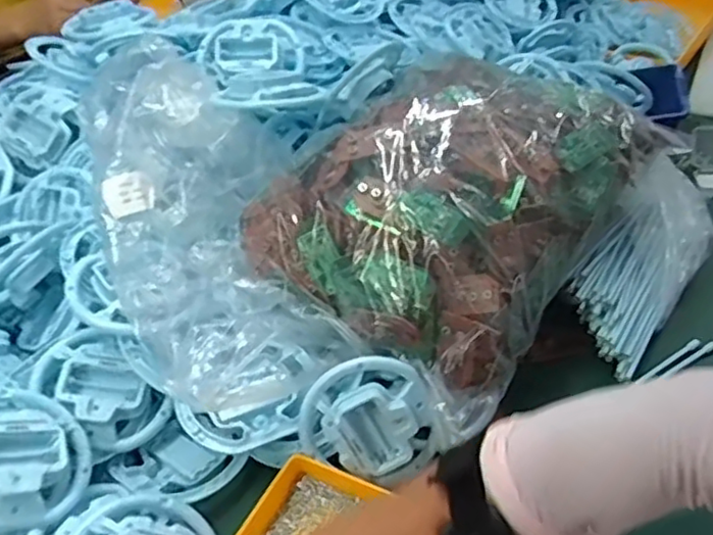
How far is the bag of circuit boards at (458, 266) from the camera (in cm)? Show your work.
Endpoints: (573, 84), (371, 346)
Real size ≈ 29.0 cm
Size in the image = sqrt((573 - 371)^2 + (346 - 84)^2) = 331 px
Focal length ≈ 670 px
Depth = focal length * real size / size in the image = 670 * 29.0 / 331 = 58.7 cm
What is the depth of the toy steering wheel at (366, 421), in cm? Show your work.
Endpoints: (298, 421), (434, 421)
Real size ≈ 10.1 cm
Size in the image = 434 - 298 = 136 px
Depth = focal length * real size / size in the image = 670 * 10.1 / 136 = 49.8 cm
